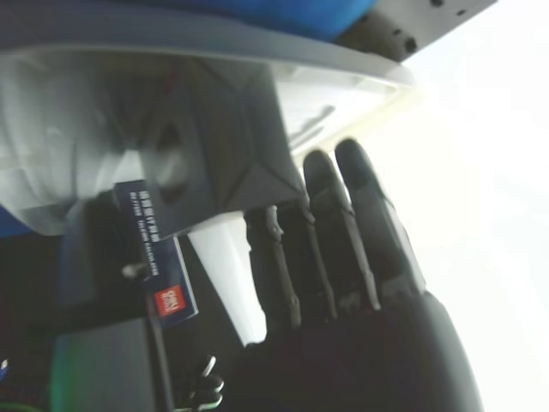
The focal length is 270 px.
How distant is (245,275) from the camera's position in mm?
474

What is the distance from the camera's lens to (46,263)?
327mm

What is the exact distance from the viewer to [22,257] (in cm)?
31.8

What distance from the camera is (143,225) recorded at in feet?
0.758

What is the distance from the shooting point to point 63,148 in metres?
0.136

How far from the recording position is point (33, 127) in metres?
0.114

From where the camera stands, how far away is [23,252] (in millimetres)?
319
